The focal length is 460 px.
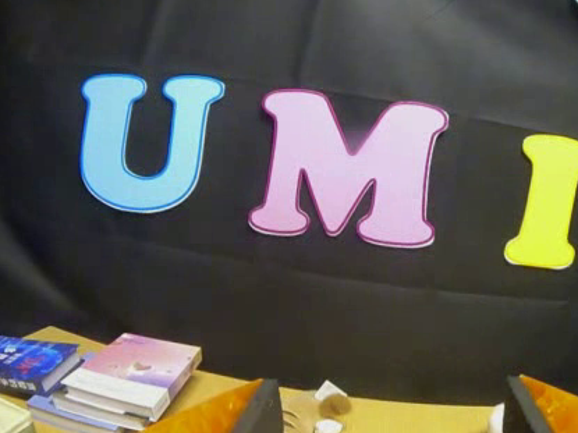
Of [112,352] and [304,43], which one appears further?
[304,43]

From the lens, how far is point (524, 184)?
0.796 m

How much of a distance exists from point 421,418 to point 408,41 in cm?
80.4

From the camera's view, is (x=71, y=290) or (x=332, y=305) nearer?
(x=332, y=305)

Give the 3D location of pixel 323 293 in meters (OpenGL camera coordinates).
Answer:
(0.064, -0.171, -0.880)

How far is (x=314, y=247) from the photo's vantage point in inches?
34.51

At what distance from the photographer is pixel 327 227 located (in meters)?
0.869

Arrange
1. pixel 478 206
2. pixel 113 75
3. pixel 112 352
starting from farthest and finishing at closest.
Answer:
pixel 113 75 > pixel 478 206 > pixel 112 352

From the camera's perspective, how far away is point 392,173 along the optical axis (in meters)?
0.839

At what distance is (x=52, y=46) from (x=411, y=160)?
3.002 ft

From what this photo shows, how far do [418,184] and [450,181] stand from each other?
62 millimetres

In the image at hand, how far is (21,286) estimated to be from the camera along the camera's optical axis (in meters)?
1.053

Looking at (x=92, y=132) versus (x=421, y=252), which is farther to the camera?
(x=92, y=132)

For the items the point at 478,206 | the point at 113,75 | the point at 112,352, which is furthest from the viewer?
the point at 113,75

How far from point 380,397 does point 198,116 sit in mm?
756

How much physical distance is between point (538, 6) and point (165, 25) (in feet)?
2.634

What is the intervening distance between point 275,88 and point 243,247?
1.182 ft

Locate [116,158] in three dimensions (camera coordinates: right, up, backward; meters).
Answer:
(-0.381, 0.139, -0.941)

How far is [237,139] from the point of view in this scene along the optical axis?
0.888 metres

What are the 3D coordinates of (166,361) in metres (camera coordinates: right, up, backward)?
(-0.217, -0.273, -0.719)

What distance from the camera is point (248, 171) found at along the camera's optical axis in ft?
2.917

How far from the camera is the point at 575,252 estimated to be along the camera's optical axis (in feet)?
2.585

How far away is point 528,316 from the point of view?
0.812 meters
